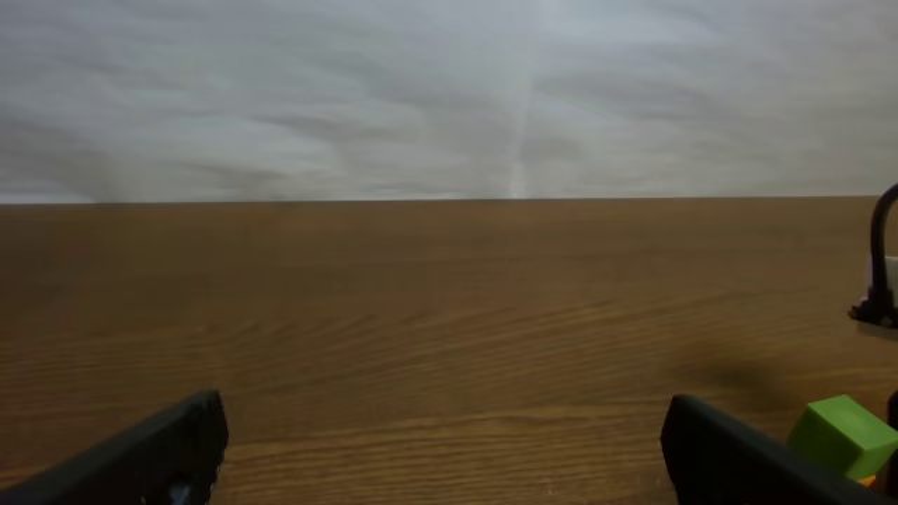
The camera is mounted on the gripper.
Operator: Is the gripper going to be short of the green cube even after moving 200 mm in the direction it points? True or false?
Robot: False
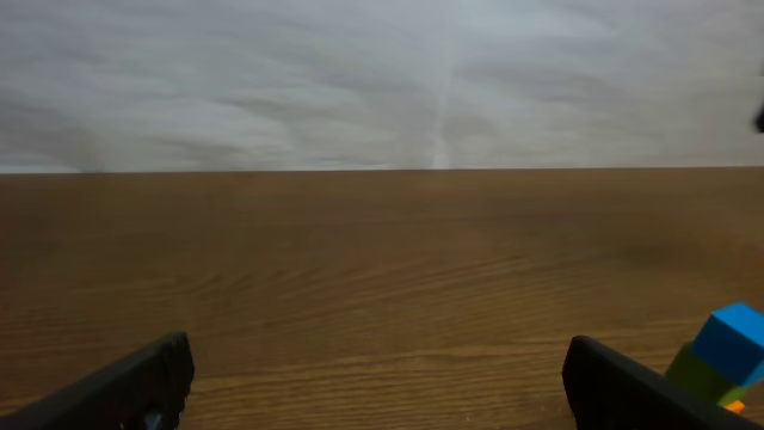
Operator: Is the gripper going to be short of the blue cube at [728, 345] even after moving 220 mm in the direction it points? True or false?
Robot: False
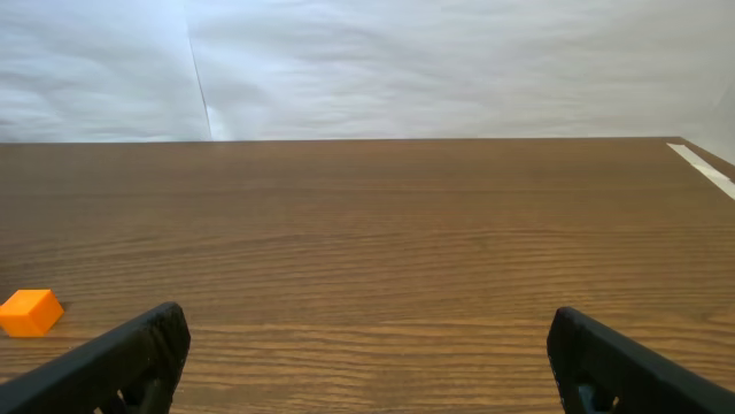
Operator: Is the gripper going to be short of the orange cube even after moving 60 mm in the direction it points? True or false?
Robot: True
